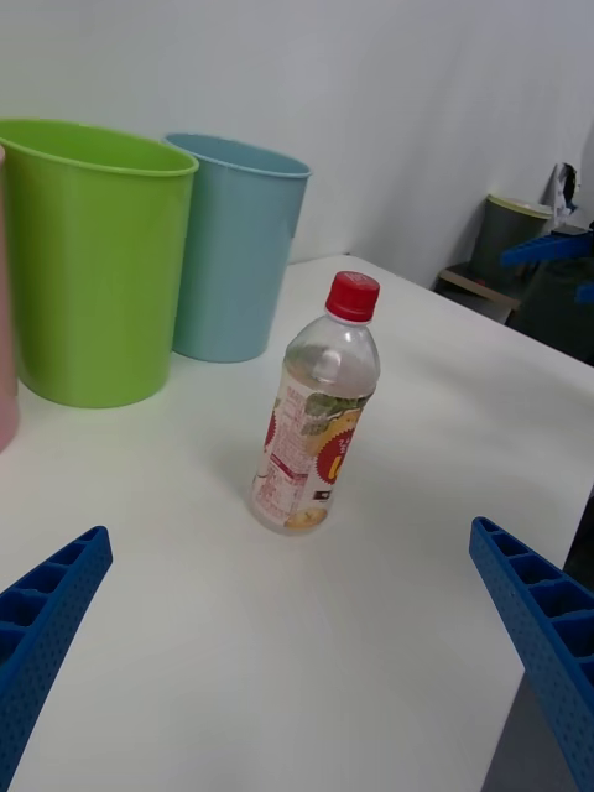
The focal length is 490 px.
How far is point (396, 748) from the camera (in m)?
0.275
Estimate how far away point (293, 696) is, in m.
0.289
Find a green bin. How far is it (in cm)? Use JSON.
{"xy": [86, 266], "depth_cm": 38.5}
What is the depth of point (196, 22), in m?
0.553
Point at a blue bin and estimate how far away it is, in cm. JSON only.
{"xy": [235, 248], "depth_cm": 50.3}
